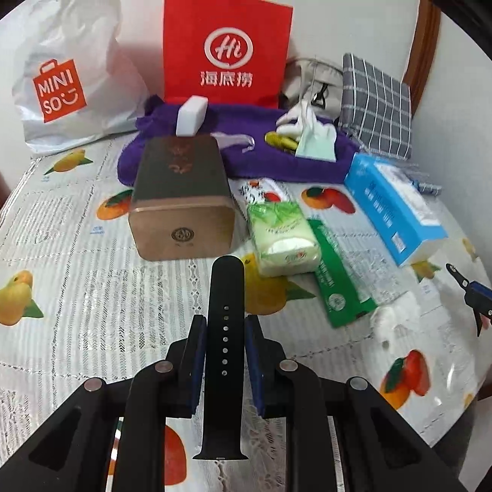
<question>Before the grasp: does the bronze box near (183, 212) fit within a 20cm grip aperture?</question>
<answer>yep</answer>
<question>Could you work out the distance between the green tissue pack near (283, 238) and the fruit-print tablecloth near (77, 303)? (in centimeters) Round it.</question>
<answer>19cm</answer>
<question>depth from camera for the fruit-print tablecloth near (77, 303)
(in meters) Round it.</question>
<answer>0.17m</answer>
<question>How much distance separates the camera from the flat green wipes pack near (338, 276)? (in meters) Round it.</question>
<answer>0.20m</answer>
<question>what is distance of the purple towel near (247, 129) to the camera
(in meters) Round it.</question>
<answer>0.37m</answer>
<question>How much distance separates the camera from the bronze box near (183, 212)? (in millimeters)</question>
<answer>162mm</answer>
